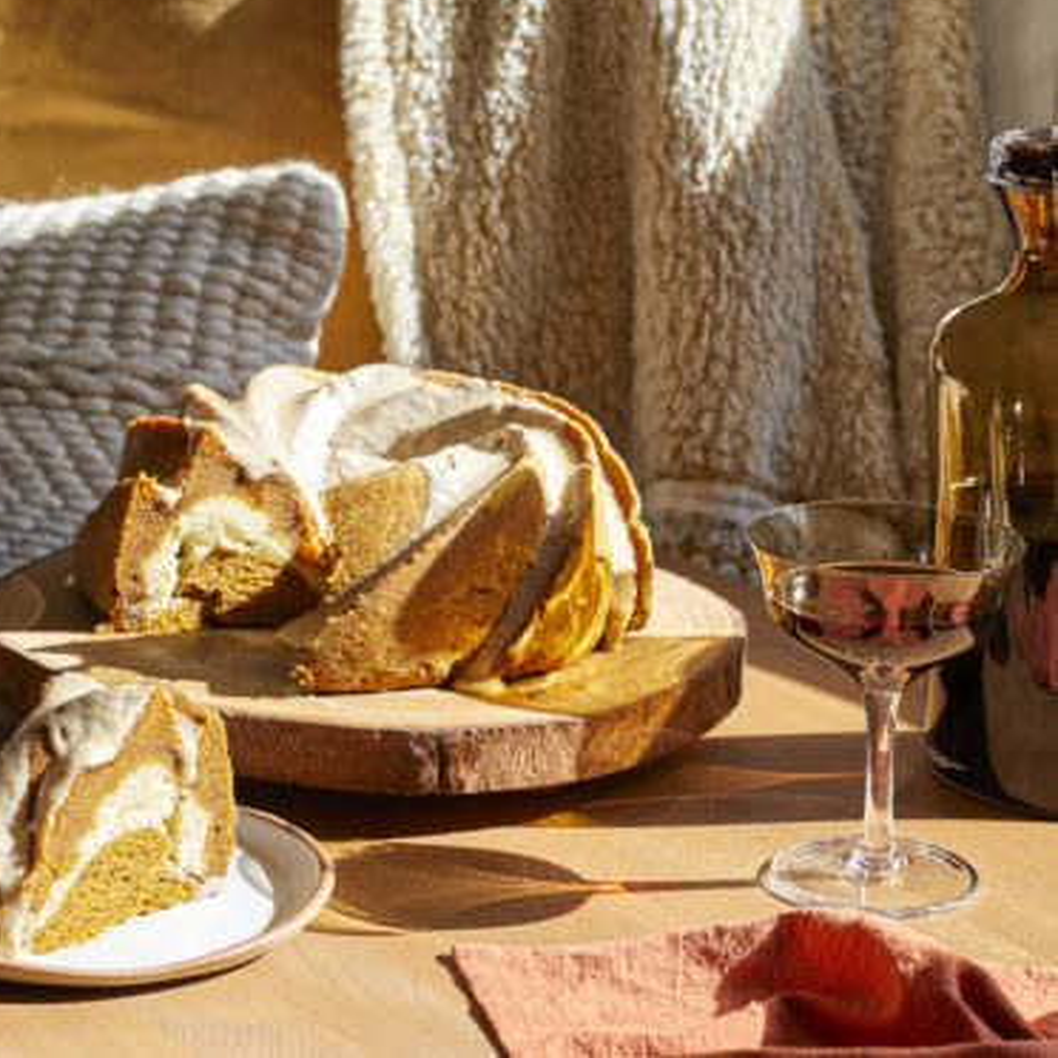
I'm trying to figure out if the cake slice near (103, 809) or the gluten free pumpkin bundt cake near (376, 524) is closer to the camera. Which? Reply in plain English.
The cake slice is in front.
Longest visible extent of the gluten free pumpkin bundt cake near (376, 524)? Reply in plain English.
I'd guess 0.8 feet.
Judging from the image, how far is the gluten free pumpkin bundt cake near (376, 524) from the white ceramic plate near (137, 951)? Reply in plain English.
approx 0.9 feet
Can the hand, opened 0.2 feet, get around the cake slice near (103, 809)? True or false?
false
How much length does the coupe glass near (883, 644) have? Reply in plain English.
I'd guess 0.5 feet.
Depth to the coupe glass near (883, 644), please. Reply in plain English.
Looks like 4.3 feet.
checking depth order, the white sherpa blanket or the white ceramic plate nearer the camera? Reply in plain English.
That would be the white ceramic plate.
